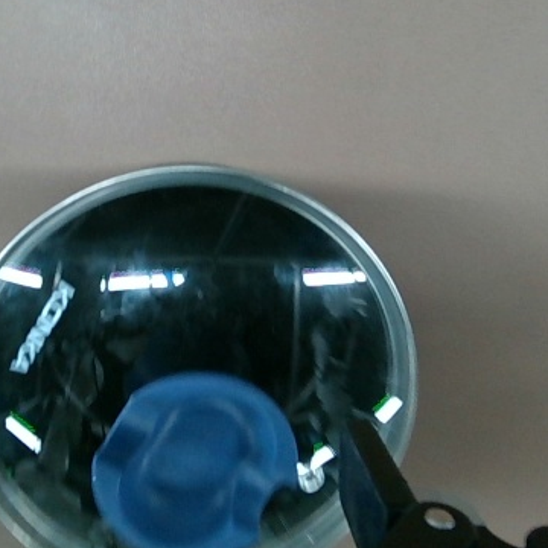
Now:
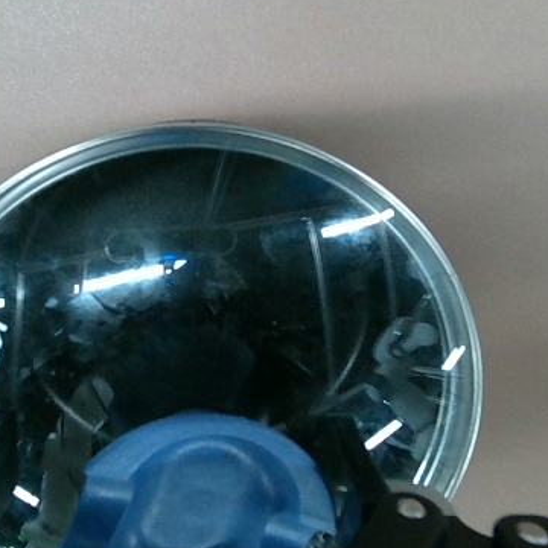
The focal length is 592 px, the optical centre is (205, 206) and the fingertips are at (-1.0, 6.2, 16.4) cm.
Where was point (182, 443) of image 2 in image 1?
[192, 394]
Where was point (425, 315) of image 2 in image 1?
[378, 354]
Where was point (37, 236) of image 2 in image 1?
[93, 237]
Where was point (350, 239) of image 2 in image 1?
[325, 290]
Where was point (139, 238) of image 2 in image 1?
[162, 255]
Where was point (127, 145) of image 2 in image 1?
[175, 177]
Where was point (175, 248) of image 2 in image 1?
[187, 269]
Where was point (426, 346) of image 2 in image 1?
[374, 381]
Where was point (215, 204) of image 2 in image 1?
[225, 239]
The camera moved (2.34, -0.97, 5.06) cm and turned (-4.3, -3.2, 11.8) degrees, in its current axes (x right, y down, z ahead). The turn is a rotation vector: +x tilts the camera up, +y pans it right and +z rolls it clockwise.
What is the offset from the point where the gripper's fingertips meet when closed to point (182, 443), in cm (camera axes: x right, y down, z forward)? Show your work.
In image 1: (192, 394)
Lens distortion: small
Without the rotation = (192, 394) rotated by (4.3, 3.2, -11.8) degrees = (258, 342)
Parallax in y = 342 - 443 = -101 px
Pixels from centre = 342 - 206 = 136 px
Depth = (focal length × move down - pixels from centre × move ahead) / parallax = (592 × (-0.97) - 136 × 5.06) / (-101) = (-574.24 - 688.16) / (-101) = -1262.4 / (-101) = 12.5 cm
Right of the camera = (x - centre x) × depth / focal length = (182 - 205) × 12.5 / 592 = -0.5 cm
Down from the camera = (y - centre y) × depth / focal length = (443 - 206) × 12.5 / 592 = 5.0 cm
From the fingertips = (right, down, depth) - fingertips = (-0.5, 5.0, 12.5) - (-1.0, 6.2, 16.4) = (0.5, -1.2, -3.9) cm
Is that point where the fingertips would close? maybe
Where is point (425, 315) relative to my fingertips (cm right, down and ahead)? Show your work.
In image 1: (378, 354)
Lens distortion: small
Without the rotation = (378, 354) rotated by (4.3, 3.2, -11.8) degrees = (434, 268)
Parallax in y = 268 - 315 = -47 px
Pixels from centre = 268 - 206 = 62 px
Depth = (focal length × move down - pixels from centre × move ahead) / parallax = (592 × (-0.97) - 62 × 5.06) / (-47) = (-574.24 - 313.72) / (-47) = -887.96 / (-47) = 18.9 cm
Right of the camera = (x - centre x) × depth / focal length = (425 - 205) × 18.9 / 592 = 7.0 cm
Down from the camera = (y - centre y) × depth / focal length = (315 - 206) × 18.9 / 592 = 3.5 cm
From the fingertips = (right, down, depth) - fingertips = (7.0, 3.5, 18.9) - (-1.0, 6.2, 16.4) = (8.0, -2.7, 2.5) cm
Is that point where the fingertips would close? no
